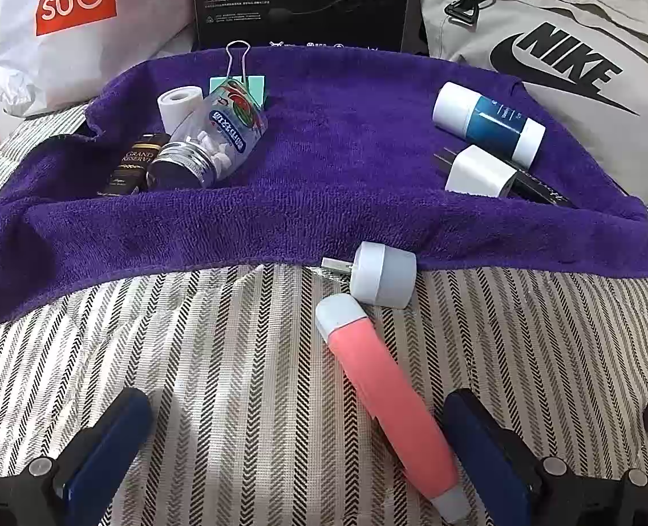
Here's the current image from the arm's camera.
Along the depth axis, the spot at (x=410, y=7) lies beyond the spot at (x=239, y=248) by 15.0 centimetres.
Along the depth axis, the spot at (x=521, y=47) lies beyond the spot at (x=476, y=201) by 11.1 centimetres.
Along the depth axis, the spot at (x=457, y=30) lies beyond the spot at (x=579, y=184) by 9.0 centimetres.
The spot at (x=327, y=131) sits 21.3 centimetres from the camera.
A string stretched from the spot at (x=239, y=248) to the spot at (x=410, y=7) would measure 32.5 centimetres.
